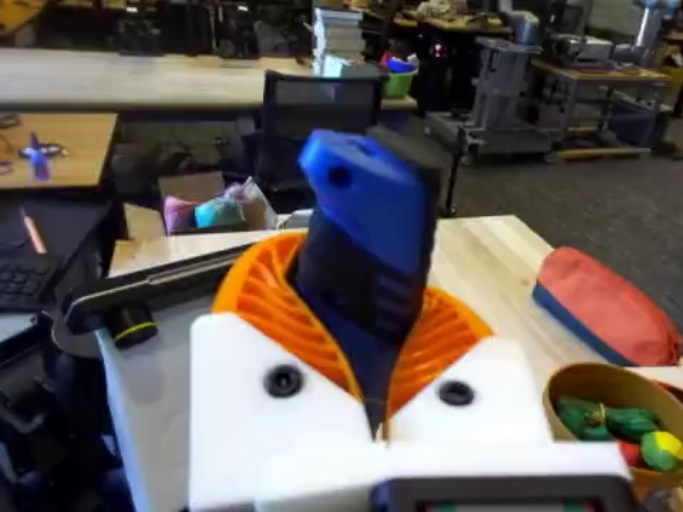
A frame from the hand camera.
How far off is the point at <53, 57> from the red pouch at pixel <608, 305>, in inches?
About 107.1 in.
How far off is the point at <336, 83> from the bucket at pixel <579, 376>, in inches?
About 58.1 in.
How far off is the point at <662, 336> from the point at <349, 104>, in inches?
About 56.2 in.
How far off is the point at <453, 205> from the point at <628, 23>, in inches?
About 111.6 in.
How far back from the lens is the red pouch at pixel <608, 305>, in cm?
About 69.2 cm from the camera.
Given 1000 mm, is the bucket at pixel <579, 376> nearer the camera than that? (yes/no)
yes
